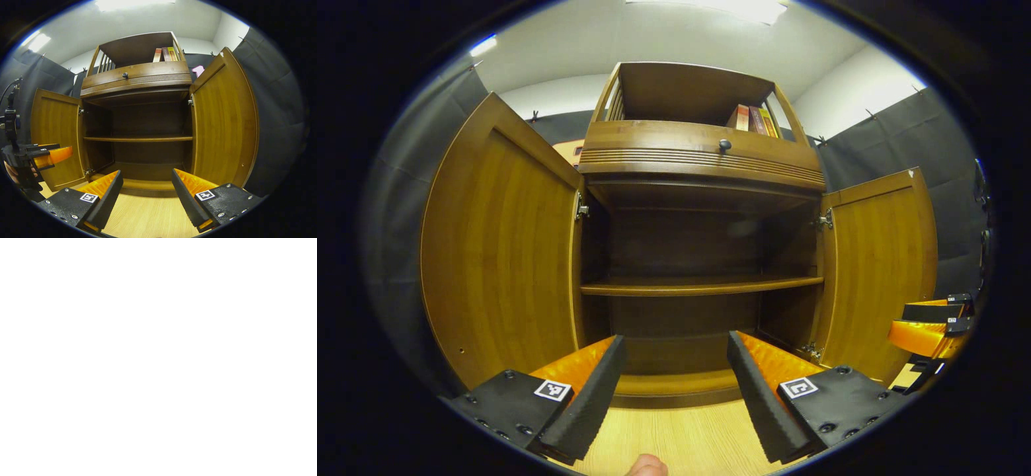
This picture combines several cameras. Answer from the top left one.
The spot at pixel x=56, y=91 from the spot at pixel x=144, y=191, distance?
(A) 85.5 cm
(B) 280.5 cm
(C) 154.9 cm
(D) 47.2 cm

C

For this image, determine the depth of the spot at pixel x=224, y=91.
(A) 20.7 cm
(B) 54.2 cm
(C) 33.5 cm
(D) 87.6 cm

A

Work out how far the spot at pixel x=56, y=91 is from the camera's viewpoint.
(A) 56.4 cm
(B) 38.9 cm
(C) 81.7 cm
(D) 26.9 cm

C

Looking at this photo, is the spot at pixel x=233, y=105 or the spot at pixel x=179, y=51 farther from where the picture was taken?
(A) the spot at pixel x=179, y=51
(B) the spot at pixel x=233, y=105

A

